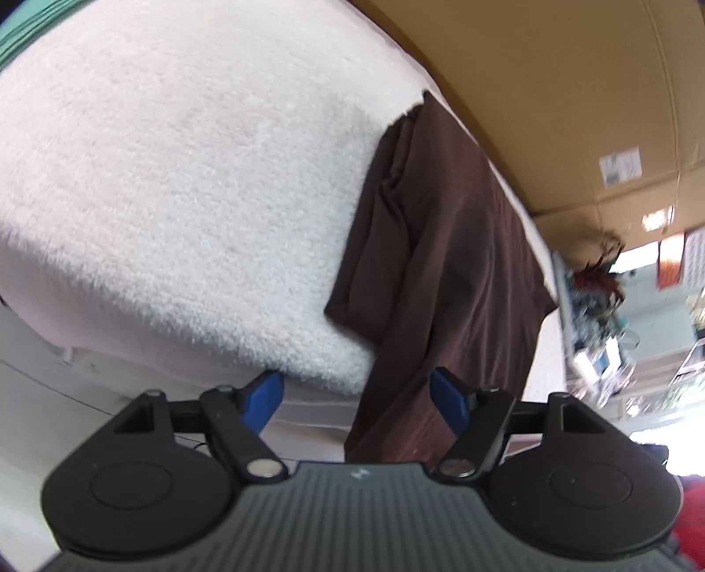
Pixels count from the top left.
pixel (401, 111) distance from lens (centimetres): 28.7
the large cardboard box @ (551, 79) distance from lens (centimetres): 33.5
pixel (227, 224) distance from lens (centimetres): 13.9
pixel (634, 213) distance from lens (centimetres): 51.5
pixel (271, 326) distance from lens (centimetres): 14.5
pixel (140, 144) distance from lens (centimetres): 11.1
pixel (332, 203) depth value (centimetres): 19.1
